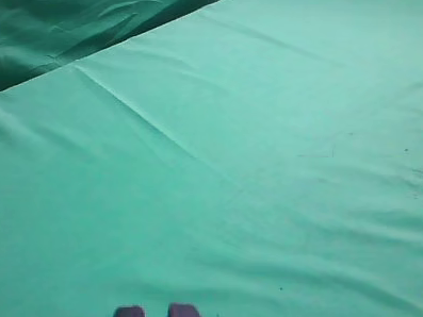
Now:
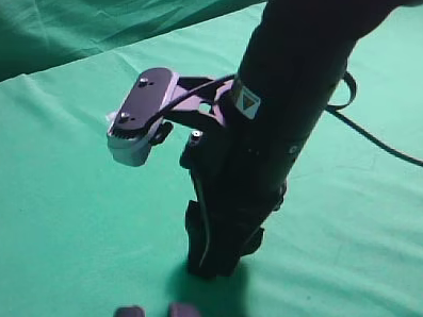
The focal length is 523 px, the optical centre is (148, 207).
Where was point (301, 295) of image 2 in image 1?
[273, 286]
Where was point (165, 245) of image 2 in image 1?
[136, 252]
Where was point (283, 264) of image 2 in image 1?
[254, 258]
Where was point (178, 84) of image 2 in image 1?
moved
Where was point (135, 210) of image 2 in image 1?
[104, 220]
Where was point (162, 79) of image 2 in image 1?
moved
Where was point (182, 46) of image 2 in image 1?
[139, 53]
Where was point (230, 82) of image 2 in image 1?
moved
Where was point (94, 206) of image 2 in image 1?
[62, 221]
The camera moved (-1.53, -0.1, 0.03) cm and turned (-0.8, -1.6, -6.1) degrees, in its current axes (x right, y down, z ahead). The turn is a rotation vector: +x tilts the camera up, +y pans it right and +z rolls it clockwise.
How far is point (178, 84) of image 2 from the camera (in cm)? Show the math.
In image 1: it moved, so can't triangulate
Depth by eye ≈ 30.7 cm
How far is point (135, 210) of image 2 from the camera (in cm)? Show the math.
In image 1: (104, 220)
Lens distortion: small
Corrected for the turn = (104, 220) rotated by (0.8, 1.6, 6.1) degrees = (118, 209)
Parallax in x = 118 − 135 = -17 px
Pixels from centre = 118 − 148 = -30 px
Depth = (focal length × move right − pixels from centre × move ahead) / parallax = (523 × (-1.53) − (-30) × 0.03) / (-17) = (-800.19 − (-0.9)) / (-17) = -799.29 / (-17) = 47.0 cm
